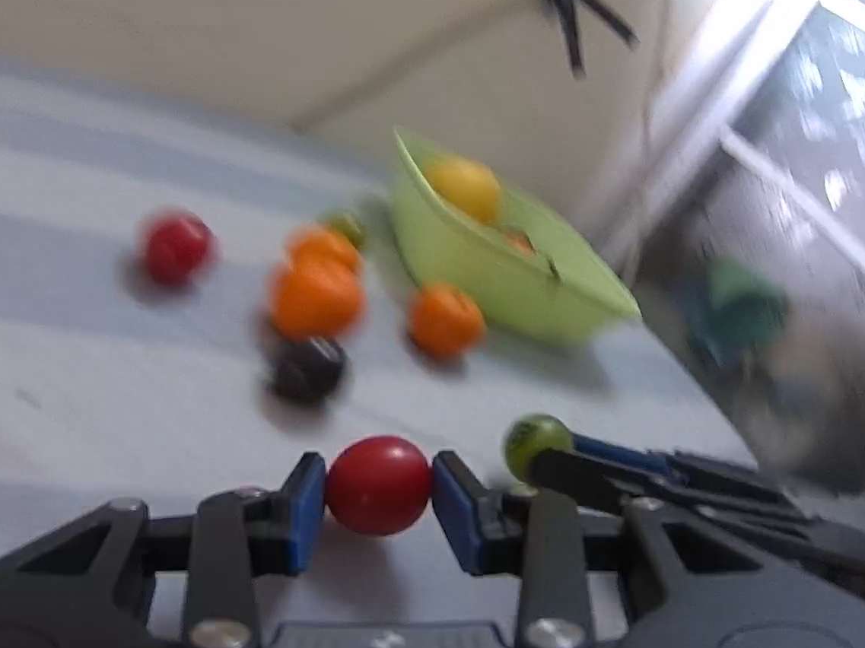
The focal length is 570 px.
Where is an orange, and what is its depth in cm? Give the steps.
Pixel: (443, 318)
Opposite edges: (416, 294), (469, 347)
Size in the image = sqrt((469 - 416)**2 + (347 - 294)**2) = 75 px
Physical size ~ 3.8 cm
Depth = focal length * physical size / size in the image = 570 * 3.8 / 75 = 28.9 cm
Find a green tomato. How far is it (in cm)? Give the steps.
Pixel: (535, 435)
Opposite edges: (508, 465), (560, 421)
Size in the image = sqrt((560 - 508)**2 + (465 - 421)**2) = 68 px
Physical size ~ 2.7 cm
Depth = focal length * physical size / size in the image = 570 * 2.7 / 68 = 22.6 cm
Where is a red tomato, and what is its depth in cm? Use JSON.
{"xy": [380, 483], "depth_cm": 14.2}
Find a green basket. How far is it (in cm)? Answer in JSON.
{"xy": [557, 294], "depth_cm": 34.5}
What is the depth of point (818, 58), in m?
0.53
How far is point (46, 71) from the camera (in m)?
0.33
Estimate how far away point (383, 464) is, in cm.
14.4
